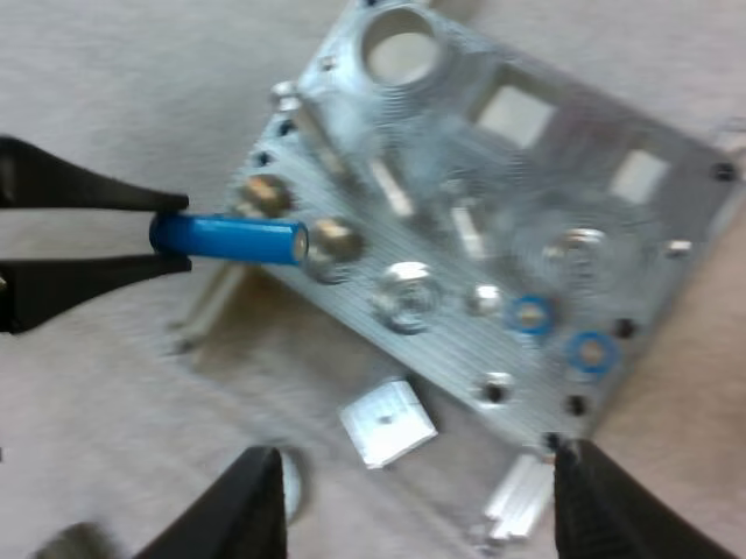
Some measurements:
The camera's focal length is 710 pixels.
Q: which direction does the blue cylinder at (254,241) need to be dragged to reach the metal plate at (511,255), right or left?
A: right
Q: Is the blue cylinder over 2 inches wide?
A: no
